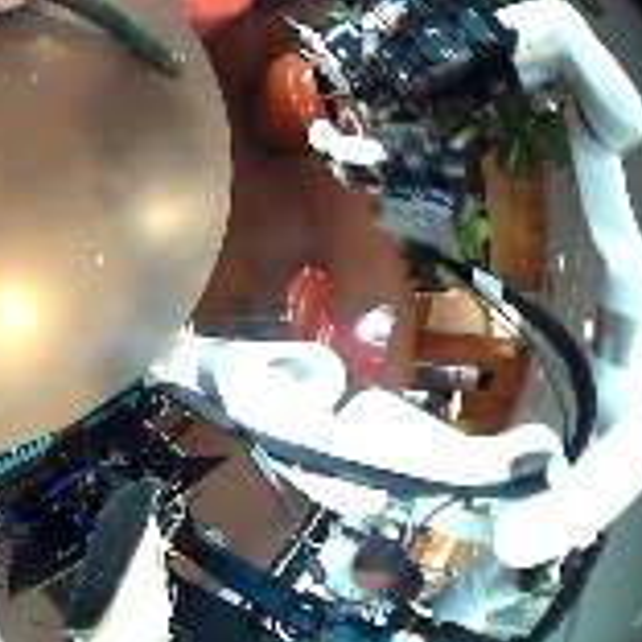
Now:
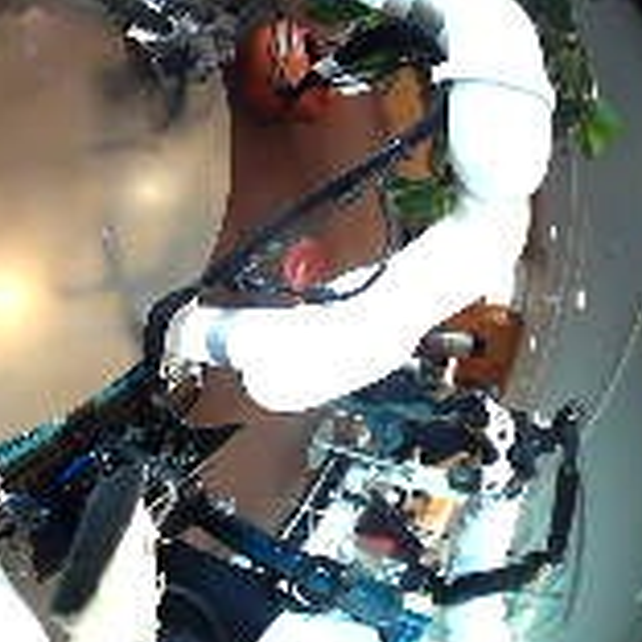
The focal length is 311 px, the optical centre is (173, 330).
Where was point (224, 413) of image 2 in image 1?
[211, 443]
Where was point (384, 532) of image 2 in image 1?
[384, 567]
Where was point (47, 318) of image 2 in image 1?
[40, 338]
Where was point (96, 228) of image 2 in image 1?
[97, 253]
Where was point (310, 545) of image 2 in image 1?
[300, 581]
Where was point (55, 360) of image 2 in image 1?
[46, 379]
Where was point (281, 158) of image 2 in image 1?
[288, 190]
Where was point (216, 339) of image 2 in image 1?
[206, 370]
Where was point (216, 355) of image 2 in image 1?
[204, 386]
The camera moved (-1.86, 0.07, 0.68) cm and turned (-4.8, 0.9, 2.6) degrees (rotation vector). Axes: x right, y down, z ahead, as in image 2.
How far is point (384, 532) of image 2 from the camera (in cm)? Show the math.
Match in image 1: (384, 567)
Lens distortion: too large to triangulate
Depth by eye ≈ 191.9 cm
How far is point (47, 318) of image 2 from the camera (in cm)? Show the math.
Match in image 1: (40, 338)
Lens distortion: too large to triangulate
Depth by eye ≈ 35.3 cm
